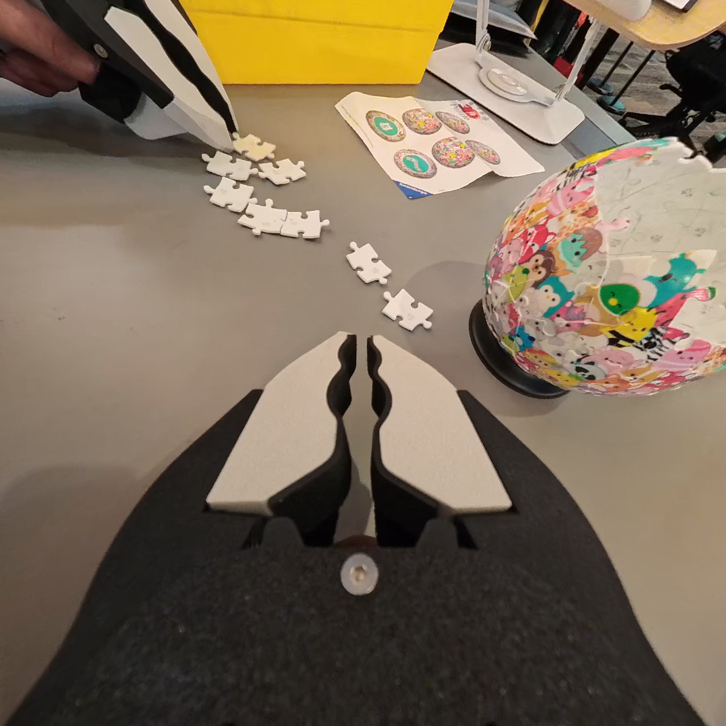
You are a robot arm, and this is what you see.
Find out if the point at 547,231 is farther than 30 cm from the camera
nope
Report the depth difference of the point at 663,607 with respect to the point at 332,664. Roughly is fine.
About 12 cm.
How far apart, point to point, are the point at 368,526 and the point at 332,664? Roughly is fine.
Around 12 cm.
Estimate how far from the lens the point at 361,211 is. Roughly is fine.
26 cm, roughly.
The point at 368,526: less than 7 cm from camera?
nope
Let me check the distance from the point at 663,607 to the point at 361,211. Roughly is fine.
About 32 cm apart.
